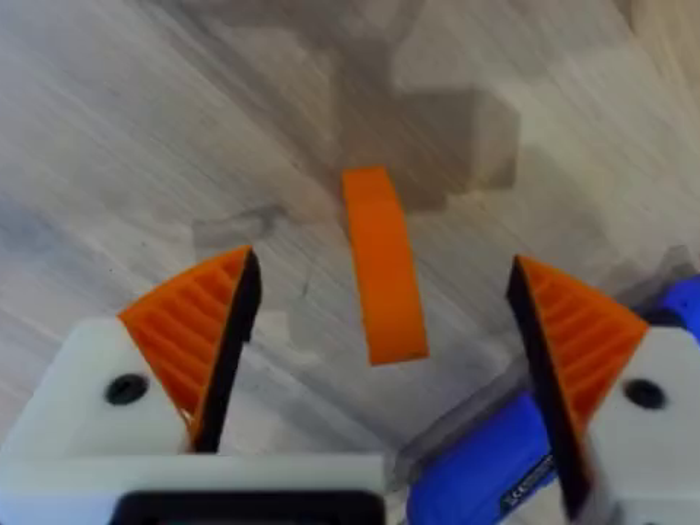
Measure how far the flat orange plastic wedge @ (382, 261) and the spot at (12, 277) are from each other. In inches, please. 7.0in
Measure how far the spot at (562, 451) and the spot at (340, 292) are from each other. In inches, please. 5.2in
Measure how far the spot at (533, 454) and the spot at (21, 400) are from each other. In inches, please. 10.2in
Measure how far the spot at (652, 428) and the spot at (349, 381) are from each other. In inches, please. 6.6in
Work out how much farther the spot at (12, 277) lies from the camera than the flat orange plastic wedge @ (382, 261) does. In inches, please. 2.8in
